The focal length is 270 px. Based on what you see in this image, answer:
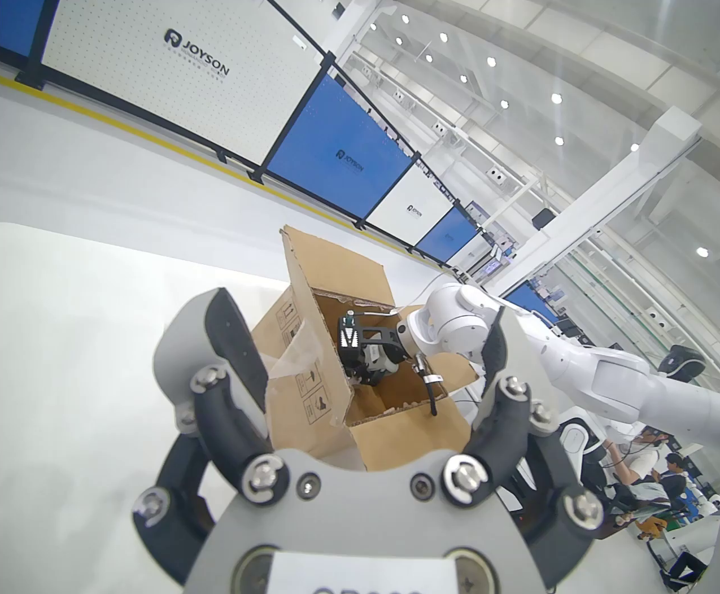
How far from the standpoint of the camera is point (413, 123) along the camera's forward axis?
6.550 meters

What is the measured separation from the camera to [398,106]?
21.137 feet

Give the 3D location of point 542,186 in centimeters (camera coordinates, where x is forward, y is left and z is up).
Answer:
(681.2, -481.3, 291.7)

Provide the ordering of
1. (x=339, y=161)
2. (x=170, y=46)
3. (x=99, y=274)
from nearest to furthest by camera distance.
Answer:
(x=99, y=274) → (x=170, y=46) → (x=339, y=161)

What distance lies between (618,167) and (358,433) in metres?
7.874

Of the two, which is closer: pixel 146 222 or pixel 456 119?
pixel 146 222

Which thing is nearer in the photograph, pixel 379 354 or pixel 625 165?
pixel 379 354

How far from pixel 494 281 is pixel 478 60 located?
19.212 feet

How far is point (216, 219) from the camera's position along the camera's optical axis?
167.2 cm

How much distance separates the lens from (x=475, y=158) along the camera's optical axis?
704.5 centimetres

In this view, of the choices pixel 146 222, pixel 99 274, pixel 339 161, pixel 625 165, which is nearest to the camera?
pixel 99 274

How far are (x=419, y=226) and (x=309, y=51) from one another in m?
2.648

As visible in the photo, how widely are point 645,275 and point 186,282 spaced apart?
9.483m

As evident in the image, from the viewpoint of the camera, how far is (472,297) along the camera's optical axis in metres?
0.405

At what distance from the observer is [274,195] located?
248.1 cm

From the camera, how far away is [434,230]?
170.49 inches

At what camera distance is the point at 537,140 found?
22.554 feet

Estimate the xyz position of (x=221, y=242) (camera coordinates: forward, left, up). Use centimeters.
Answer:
(155.4, 80.2, 31.6)

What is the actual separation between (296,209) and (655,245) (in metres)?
8.765

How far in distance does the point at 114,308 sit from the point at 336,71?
8.068ft

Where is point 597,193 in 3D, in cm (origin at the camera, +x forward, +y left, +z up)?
(543.8, -514.3, 224.0)

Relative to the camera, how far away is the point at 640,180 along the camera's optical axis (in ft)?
16.297

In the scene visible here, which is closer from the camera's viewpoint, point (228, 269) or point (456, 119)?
point (228, 269)
